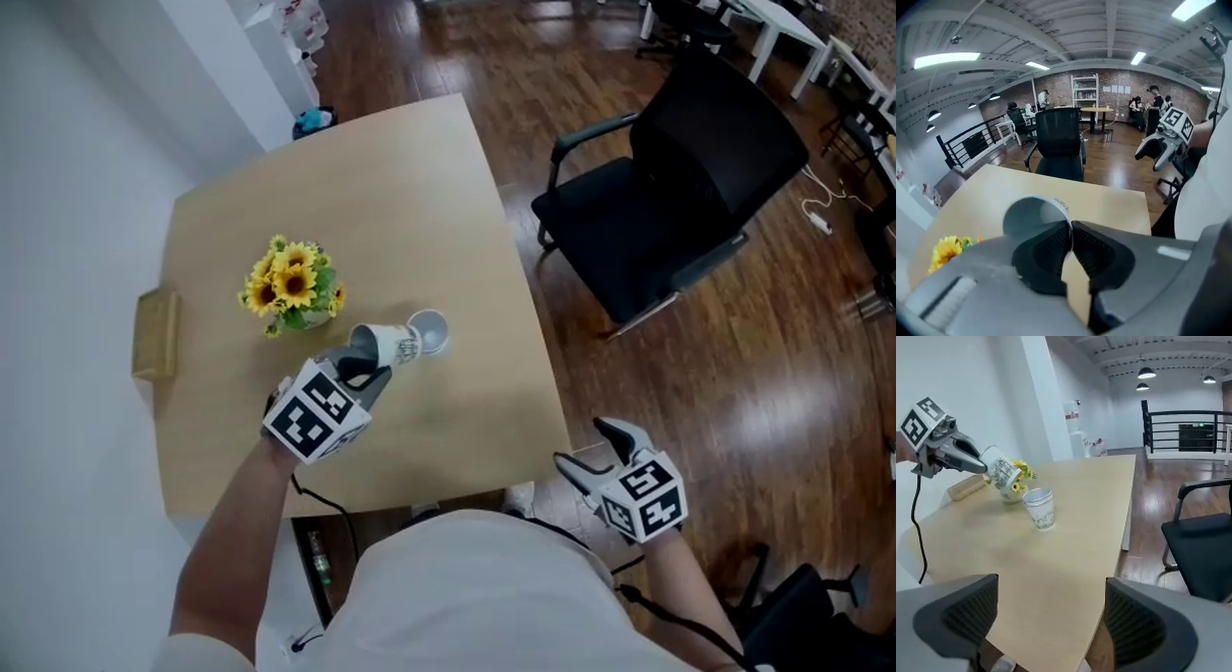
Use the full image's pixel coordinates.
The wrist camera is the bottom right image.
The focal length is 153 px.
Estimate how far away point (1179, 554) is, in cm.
51.2
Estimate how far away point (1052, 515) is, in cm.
40.0
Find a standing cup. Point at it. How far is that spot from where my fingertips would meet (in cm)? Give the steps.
Where the fingertips would meet: at (1040, 575), depth ≈ 10.7 cm
Standing cup: at (1041, 506), depth ≈ 37.0 cm
Forward = object depth − fingertip depth = 37.0 − 10.7 = 26.3 cm
Right of the fingertips ≈ -1.6 cm
Down from the fingertips ≈ -4.5 cm
Total distance = √(forward² + right² + down²) = √(26.3² + (-1.6)² + (-4.5)²) = 26.7 cm
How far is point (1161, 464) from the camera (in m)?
2.51
